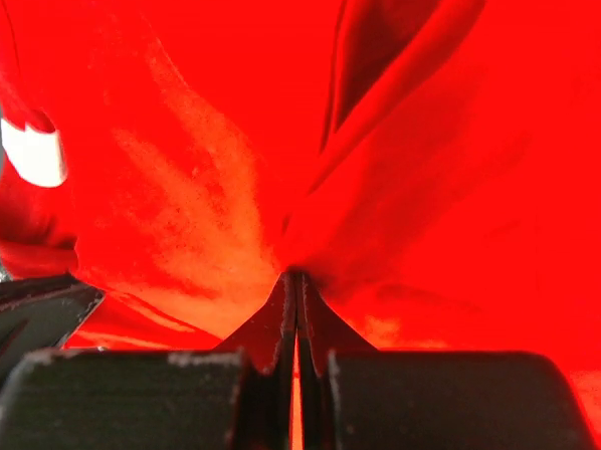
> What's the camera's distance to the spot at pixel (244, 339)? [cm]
Around 8.4 cm
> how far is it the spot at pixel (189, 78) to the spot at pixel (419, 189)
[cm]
Around 7.7 cm
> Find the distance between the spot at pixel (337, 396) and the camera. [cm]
Around 3.2 cm
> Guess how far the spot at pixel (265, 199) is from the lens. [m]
Around 0.137 m
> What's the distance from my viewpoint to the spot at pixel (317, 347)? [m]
Around 0.079 m
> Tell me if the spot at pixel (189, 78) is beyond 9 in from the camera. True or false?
False
